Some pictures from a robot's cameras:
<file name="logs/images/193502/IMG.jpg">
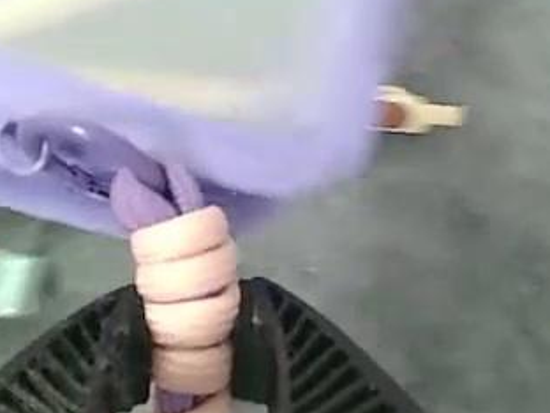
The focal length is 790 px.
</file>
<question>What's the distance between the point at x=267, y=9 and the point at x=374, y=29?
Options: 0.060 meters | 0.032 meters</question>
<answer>0.032 meters</answer>
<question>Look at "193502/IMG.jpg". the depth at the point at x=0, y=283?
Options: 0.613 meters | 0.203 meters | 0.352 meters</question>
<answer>0.203 meters</answer>
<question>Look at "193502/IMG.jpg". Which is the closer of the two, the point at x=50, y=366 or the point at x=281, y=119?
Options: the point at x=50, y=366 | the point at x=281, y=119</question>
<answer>the point at x=50, y=366</answer>
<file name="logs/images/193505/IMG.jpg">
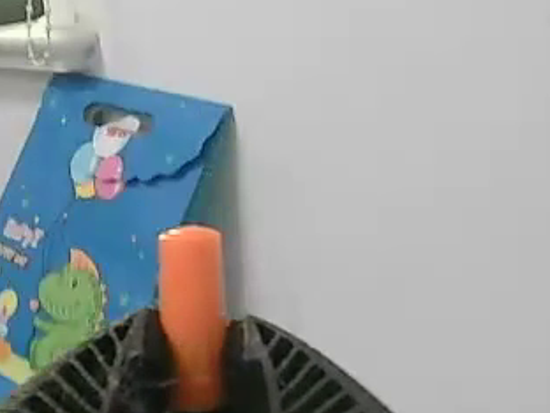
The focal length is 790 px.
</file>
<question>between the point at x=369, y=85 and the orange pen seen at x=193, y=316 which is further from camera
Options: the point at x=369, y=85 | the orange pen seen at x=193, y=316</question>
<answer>the point at x=369, y=85</answer>
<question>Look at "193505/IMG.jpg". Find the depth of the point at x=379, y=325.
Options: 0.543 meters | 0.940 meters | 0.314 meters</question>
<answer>0.543 meters</answer>
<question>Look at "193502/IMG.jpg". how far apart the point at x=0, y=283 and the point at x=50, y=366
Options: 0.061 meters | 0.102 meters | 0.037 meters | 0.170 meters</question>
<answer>0.102 meters</answer>
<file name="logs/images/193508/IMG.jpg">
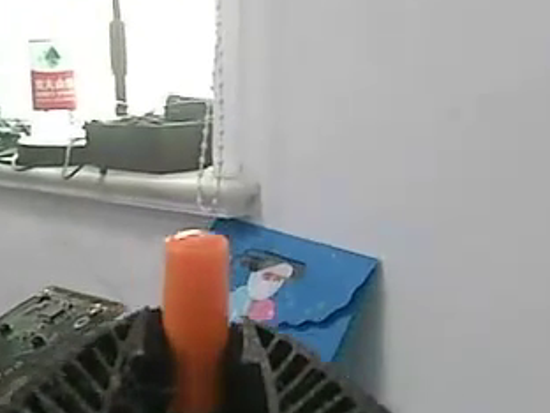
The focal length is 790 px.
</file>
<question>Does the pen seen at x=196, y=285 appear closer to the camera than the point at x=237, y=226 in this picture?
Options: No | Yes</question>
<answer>Yes</answer>
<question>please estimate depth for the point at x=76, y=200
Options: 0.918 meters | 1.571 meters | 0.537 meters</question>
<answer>0.918 meters</answer>
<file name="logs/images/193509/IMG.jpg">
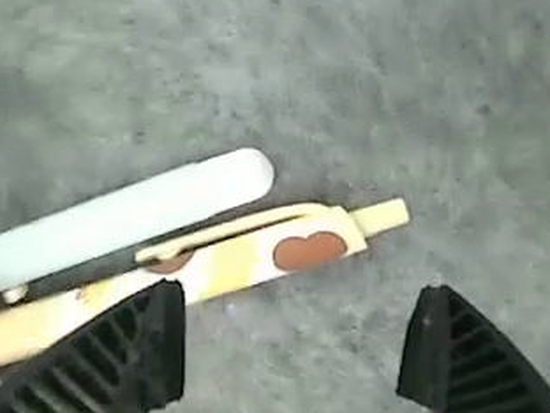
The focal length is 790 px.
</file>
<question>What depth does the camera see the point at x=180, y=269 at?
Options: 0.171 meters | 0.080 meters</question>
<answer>0.171 meters</answer>
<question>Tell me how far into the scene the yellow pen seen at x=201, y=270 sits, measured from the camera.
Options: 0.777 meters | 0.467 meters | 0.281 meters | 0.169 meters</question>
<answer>0.169 meters</answer>
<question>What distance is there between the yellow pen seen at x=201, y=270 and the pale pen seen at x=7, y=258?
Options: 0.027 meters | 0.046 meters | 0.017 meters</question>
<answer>0.046 meters</answer>
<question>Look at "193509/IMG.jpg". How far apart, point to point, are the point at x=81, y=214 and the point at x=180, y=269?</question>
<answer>0.026 meters</answer>
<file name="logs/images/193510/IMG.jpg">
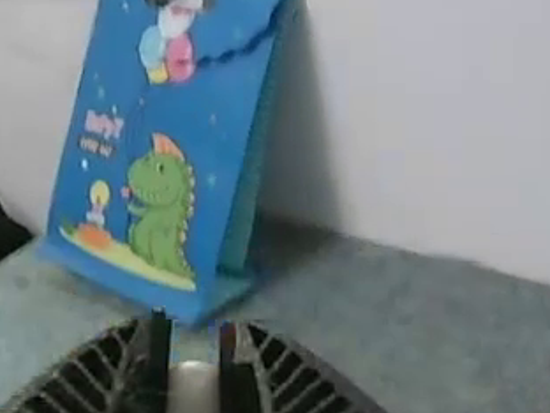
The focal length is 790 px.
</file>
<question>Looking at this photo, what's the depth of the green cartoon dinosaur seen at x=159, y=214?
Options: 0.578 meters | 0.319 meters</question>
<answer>0.578 meters</answer>
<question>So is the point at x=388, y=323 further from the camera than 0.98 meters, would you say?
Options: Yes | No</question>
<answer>No</answer>
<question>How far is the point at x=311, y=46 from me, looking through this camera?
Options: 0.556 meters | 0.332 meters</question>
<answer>0.556 meters</answer>
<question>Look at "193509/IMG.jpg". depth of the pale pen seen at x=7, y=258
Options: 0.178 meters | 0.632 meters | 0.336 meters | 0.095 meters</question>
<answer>0.178 meters</answer>
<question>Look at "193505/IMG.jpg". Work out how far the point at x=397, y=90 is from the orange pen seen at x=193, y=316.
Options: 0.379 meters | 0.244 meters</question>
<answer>0.379 meters</answer>
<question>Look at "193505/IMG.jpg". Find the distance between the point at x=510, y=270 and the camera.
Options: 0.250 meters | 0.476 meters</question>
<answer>0.476 meters</answer>
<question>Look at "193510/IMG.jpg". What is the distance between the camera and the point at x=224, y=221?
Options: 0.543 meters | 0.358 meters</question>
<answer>0.543 meters</answer>
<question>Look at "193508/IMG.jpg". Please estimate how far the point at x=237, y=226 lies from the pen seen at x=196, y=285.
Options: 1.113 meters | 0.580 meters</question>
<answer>0.580 meters</answer>
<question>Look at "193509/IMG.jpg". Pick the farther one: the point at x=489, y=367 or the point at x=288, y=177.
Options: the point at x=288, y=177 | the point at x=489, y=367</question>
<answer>the point at x=288, y=177</answer>
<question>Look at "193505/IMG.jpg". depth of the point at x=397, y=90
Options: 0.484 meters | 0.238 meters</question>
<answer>0.484 meters</answer>
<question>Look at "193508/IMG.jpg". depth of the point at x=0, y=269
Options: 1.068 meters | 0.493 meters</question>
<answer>1.068 meters</answer>
